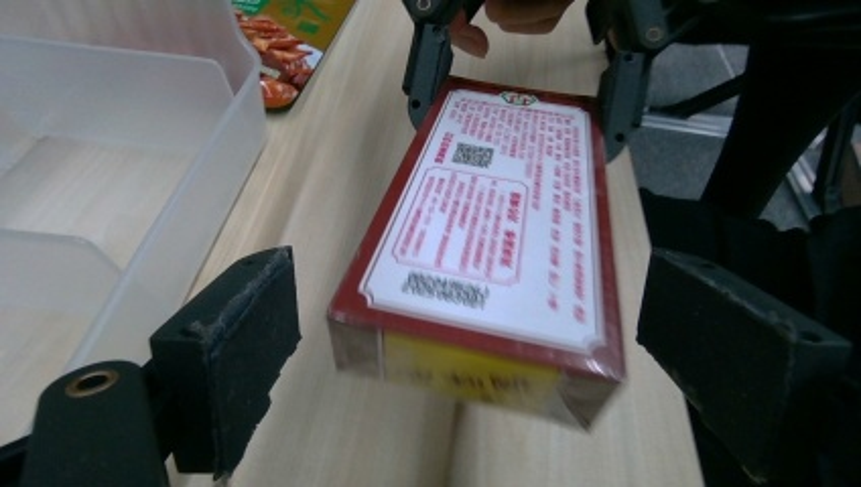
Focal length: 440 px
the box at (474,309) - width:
6 cm
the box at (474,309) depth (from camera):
9 cm
